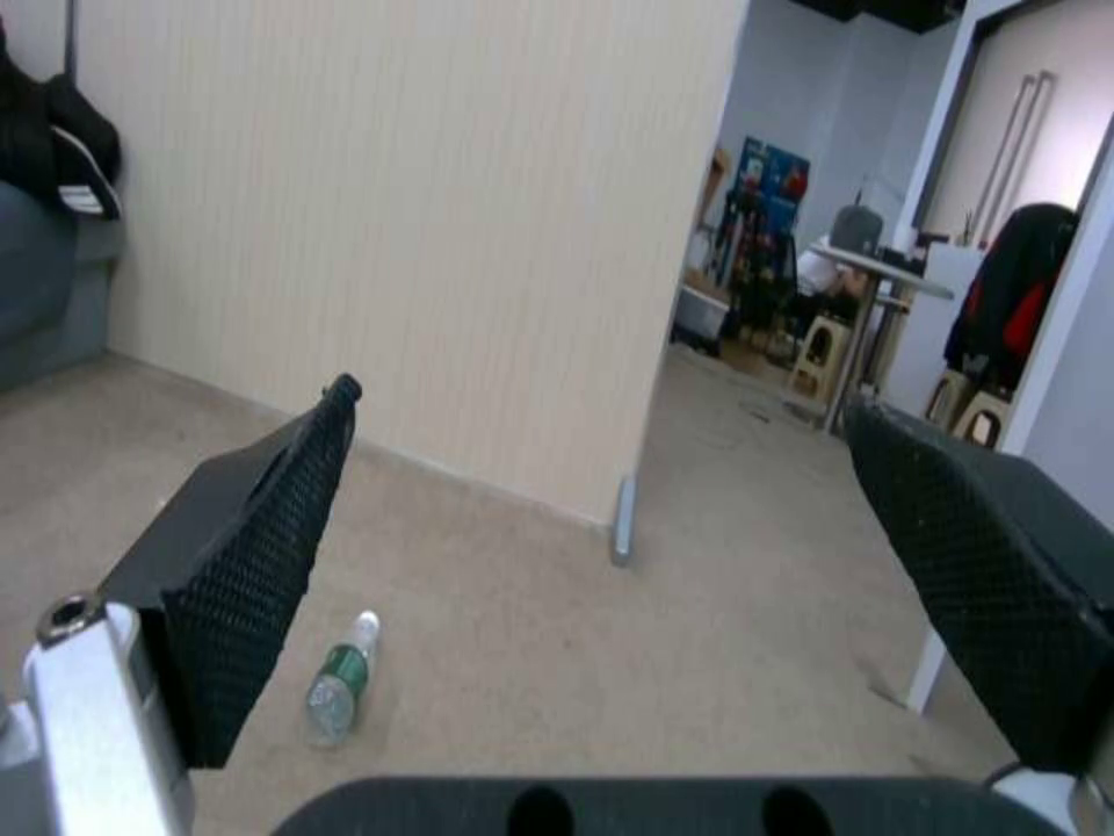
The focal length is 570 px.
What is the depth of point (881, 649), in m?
1.271
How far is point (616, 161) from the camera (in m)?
1.181
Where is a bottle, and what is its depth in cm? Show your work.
Location: (338, 686)
Edge pixels: (320, 668), (366, 686)
Size in pixels = sqrt((366 - 320)**2 + (686 - 668)**2) = 49 px
True size ~ 5.8 cm
Distance from the camera = focal length * true size / size in pixels = 570 * 5.8 / 49 = 67.5 cm
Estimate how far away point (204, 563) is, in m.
0.073
